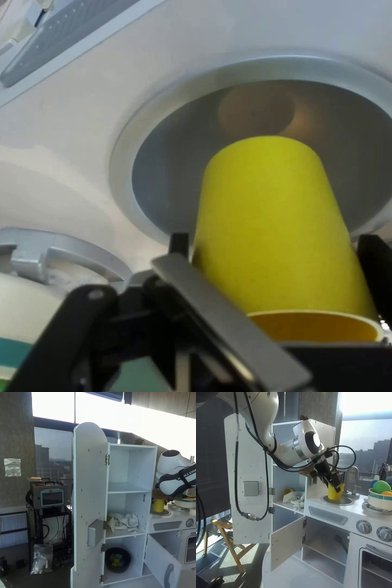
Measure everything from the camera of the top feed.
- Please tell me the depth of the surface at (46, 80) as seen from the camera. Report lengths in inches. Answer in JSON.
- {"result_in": 6.5}
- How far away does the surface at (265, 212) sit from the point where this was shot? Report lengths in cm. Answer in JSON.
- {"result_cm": 14.9}
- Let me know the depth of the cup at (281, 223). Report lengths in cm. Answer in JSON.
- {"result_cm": 14.5}
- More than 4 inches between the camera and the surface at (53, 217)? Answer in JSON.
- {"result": true}
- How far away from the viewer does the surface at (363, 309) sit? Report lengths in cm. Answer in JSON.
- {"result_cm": 13.4}
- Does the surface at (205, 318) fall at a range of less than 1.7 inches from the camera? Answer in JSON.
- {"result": false}
